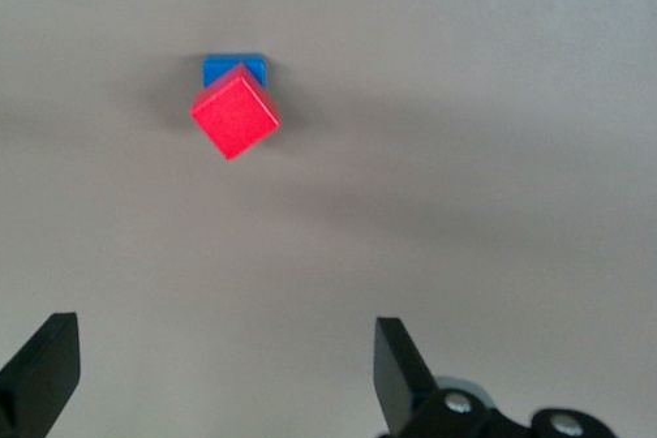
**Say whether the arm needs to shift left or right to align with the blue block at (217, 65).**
left

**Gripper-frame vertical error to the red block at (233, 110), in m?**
up 0.062 m

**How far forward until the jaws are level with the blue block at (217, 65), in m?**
0.252 m

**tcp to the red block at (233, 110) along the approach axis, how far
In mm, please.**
210 mm

